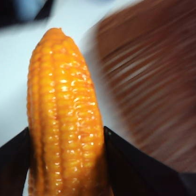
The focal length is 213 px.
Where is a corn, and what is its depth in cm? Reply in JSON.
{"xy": [64, 128], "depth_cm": 10.6}
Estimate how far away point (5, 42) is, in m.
0.484
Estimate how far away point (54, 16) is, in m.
0.576
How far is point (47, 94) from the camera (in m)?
0.111
